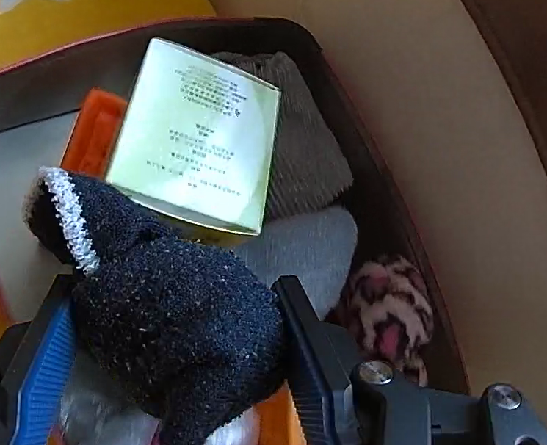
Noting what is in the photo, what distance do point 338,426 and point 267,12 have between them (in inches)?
9.37

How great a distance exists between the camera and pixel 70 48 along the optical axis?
154 mm

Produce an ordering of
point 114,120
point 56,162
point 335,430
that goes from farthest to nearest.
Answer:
point 56,162
point 114,120
point 335,430

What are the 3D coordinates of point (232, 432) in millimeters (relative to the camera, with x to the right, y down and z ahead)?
(-13, 86, 170)

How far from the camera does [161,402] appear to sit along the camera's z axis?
9.2cm

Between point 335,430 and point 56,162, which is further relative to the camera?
point 56,162

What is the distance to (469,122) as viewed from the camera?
0.627 ft

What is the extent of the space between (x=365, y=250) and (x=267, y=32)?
0.123 m

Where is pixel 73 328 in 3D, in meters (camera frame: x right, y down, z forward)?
(-0.046, 0.026, 0.098)

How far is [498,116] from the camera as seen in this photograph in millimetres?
179

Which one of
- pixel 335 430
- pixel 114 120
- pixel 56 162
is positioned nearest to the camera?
pixel 335 430

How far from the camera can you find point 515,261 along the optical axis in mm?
202

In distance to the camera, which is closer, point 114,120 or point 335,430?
point 335,430

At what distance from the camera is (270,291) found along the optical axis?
0.362ft

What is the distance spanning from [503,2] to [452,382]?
0.612ft

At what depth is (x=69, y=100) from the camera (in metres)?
0.190

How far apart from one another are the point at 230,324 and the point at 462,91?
15.4 centimetres

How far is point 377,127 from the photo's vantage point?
23.2 centimetres

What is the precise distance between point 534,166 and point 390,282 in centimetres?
8.5

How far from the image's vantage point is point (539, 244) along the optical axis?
18.8 cm

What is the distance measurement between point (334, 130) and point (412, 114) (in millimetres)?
42

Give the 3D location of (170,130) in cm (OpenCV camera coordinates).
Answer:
(-2.7, -2.5, 11.7)

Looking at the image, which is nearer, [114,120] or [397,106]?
[114,120]
